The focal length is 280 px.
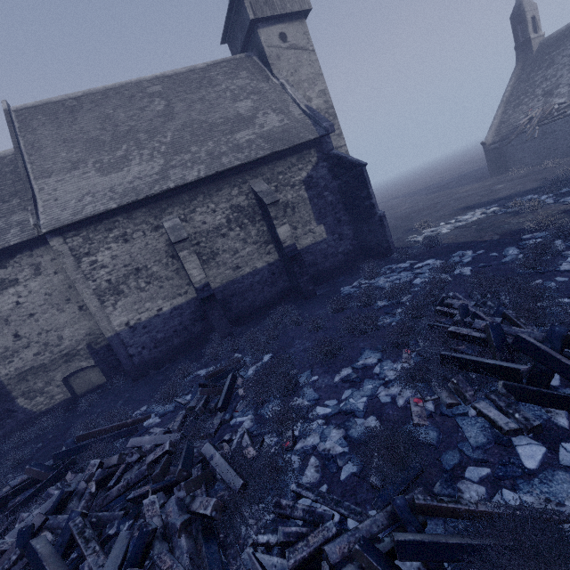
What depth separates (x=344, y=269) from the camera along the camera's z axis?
50.8 ft

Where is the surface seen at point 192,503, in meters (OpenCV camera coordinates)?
(-1.45, 3.44, 4.48)

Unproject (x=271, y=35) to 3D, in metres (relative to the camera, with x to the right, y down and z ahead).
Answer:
(-0.75, -13.57, 15.48)

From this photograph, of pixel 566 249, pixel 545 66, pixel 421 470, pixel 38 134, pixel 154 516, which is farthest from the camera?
pixel 545 66

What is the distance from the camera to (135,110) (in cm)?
1386

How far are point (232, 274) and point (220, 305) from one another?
5.13 feet

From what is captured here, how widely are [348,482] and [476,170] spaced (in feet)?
142

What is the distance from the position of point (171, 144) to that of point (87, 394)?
1163cm

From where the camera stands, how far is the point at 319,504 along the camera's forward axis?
4.05 metres

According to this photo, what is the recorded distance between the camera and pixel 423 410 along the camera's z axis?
4820mm

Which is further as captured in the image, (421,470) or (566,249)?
(566,249)

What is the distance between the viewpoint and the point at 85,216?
36.1 ft

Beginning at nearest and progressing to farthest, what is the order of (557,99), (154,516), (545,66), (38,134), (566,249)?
(154,516), (566,249), (38,134), (557,99), (545,66)

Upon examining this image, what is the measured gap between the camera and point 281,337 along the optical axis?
10594 mm

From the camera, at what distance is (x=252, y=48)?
53.8 ft

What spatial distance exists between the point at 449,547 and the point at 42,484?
28.1ft

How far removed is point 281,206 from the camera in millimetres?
14023

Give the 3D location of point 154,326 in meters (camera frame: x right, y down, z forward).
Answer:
(-5.74, 1.82, 12.53)

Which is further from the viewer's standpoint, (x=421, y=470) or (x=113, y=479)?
(x=113, y=479)

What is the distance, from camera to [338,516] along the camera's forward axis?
3.83 metres

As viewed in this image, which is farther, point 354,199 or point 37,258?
point 354,199

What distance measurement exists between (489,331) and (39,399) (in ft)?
52.4

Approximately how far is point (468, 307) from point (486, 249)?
225 inches
